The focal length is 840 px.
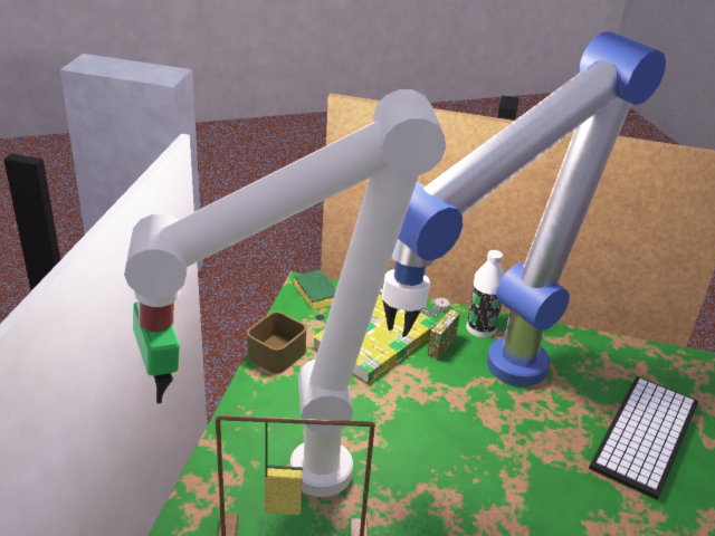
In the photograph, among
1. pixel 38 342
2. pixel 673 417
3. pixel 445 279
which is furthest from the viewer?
pixel 445 279

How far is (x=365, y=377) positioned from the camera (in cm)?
175.6

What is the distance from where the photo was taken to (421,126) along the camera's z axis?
1.111 meters

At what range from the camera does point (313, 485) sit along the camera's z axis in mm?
1488

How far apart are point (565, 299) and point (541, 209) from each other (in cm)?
55.3

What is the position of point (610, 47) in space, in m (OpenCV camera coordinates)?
(0.438, -0.382, 1.476)

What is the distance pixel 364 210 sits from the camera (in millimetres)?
1216

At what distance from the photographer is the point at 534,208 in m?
2.206

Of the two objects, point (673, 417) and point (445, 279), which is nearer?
point (673, 417)

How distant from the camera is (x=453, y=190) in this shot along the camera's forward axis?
1.384m

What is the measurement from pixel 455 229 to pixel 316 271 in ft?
2.264

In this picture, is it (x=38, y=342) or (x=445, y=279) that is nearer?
(x=38, y=342)

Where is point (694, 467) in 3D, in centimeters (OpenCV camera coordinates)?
(64.0, 37.9, 162.5)

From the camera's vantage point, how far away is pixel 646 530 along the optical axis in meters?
1.494

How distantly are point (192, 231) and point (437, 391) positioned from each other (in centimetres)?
75.8

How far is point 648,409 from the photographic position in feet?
5.652

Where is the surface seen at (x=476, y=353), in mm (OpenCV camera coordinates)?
(261, 187, 1858)

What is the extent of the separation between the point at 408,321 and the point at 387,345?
35.4cm

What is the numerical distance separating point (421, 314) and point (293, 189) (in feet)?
2.661

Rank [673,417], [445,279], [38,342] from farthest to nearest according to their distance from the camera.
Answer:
[445,279] > [673,417] > [38,342]

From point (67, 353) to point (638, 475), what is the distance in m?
1.083

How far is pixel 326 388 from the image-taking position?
4.542 feet
